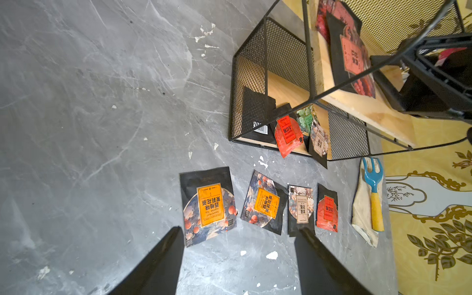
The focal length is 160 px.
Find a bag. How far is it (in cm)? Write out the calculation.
Pixel: (210, 212)
Edge pixels: (183, 210), (234, 202)
Span in pixels = sqrt((234 - 183)^2 + (210 - 202)^2) = 52 px
Physical span ≈ 7.9 cm
Distance = focal length * physical span / span in pixels = 160 * 7.9 / 52 = 24.3 cm
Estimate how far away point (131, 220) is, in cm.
19.3
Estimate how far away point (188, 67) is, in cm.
26.6
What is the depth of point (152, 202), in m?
0.21
